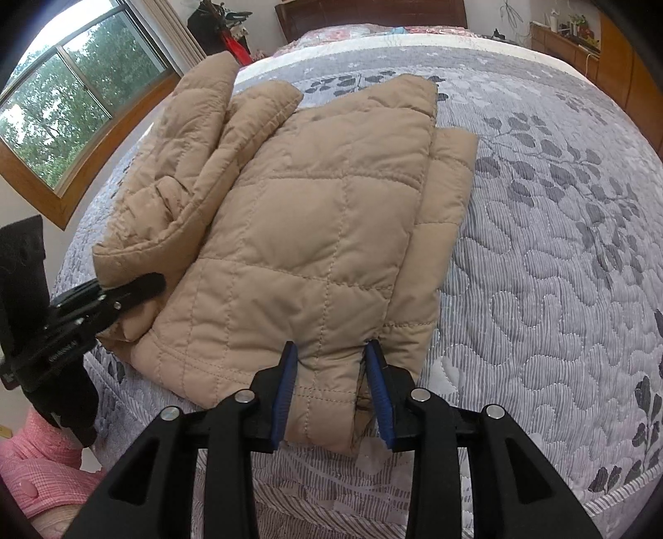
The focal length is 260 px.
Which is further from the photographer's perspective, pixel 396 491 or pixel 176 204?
pixel 176 204

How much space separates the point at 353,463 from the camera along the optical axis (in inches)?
4.42

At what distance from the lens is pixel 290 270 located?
121 millimetres

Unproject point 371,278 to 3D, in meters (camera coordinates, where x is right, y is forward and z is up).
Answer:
(0.018, 0.111, 0.002)

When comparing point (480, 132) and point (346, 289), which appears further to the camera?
point (480, 132)

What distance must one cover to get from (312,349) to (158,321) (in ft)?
0.378

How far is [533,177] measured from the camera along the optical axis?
140 mm

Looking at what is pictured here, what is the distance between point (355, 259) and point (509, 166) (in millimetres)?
159

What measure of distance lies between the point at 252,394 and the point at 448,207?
126 mm

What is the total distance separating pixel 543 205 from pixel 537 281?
6.5cm

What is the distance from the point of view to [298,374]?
115mm

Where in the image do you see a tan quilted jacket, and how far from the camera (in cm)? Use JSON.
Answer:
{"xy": [323, 232], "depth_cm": 11.8}

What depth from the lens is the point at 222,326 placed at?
0.128 m

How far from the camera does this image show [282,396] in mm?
81

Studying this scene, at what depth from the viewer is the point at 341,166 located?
0.411ft

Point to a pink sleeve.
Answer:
[37,464]

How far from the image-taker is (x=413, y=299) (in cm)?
11.5

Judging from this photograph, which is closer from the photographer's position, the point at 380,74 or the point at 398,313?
the point at 398,313

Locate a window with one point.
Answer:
(62, 95)

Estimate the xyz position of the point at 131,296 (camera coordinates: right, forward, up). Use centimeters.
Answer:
(-13.3, 13.3, -0.9)

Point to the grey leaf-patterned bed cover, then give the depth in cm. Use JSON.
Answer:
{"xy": [539, 270], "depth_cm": 11.7}
